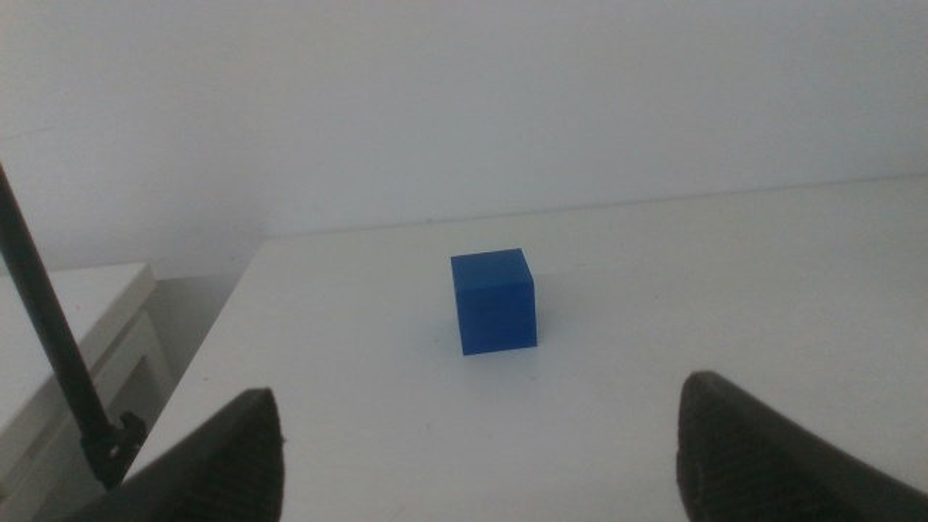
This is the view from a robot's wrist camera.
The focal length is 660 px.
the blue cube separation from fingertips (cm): 29.5
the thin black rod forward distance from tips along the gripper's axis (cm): 25.8
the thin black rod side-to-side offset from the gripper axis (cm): 26.0 left
